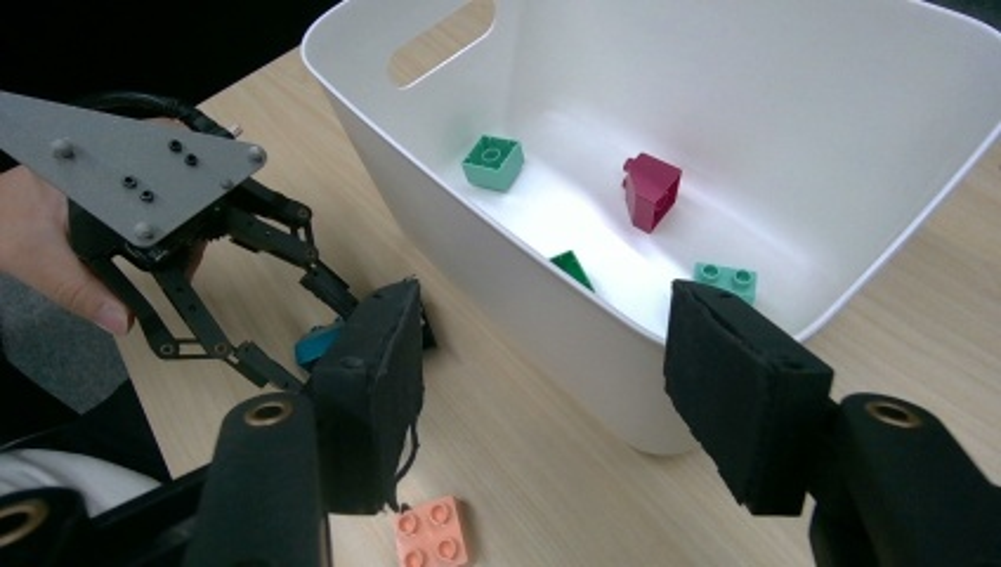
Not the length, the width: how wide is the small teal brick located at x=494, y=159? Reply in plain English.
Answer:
Around 3.9 cm, I'd say.
